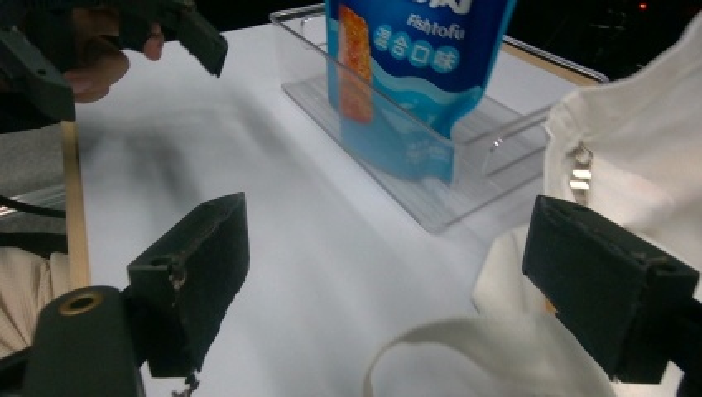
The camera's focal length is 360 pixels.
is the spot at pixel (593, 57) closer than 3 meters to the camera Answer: yes
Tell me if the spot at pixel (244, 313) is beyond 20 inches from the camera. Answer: no
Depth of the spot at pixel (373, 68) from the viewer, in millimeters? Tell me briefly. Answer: The camera is separated from the spot at pixel (373, 68) by 247 millimeters.
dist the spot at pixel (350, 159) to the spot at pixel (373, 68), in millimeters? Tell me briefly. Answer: distance from the spot at pixel (350, 159) to the spot at pixel (373, 68) is roughly 87 millimeters
